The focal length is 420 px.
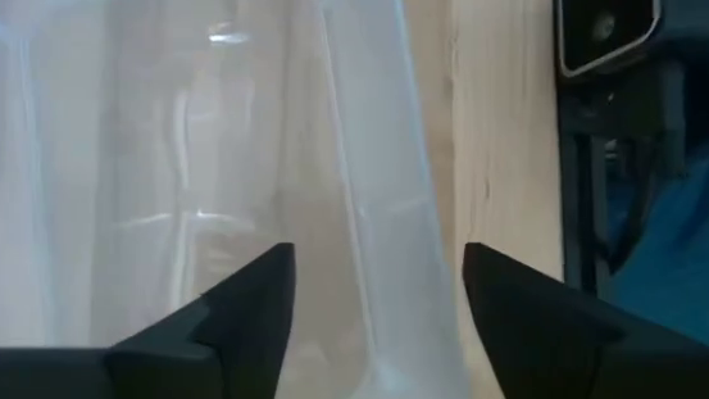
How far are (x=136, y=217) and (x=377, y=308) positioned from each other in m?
0.101

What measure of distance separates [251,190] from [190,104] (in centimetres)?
4.3

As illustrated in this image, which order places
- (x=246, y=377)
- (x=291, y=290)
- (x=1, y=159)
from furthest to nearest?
(x=1, y=159) → (x=291, y=290) → (x=246, y=377)

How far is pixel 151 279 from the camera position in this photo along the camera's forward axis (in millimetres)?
159

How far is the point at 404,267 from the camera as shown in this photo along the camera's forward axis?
0.169 m

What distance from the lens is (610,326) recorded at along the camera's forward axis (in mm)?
65

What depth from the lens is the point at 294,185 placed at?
0.167 m

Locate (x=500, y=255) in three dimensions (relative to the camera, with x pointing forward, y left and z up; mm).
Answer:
(98, -34, -13)

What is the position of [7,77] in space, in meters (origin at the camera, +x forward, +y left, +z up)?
(0.157, 0.138, 0.048)

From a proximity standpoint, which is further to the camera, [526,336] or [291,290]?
[291,290]

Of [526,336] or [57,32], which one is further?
[57,32]

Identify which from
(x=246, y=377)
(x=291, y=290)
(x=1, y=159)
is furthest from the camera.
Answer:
(x=1, y=159)

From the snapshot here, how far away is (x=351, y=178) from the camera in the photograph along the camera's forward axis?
0.169m

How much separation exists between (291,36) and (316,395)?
0.475 feet

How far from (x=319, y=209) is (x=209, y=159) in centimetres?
4.8

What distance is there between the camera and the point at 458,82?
17.7 cm

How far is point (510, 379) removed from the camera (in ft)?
0.279

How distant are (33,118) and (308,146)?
0.109 meters

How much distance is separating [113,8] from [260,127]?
0.078 m

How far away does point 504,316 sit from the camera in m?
0.085

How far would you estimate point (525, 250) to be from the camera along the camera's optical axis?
0.176m

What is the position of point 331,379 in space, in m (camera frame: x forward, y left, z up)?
(0.164, 0.009, -0.070)

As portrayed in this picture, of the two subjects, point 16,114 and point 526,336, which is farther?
point 16,114
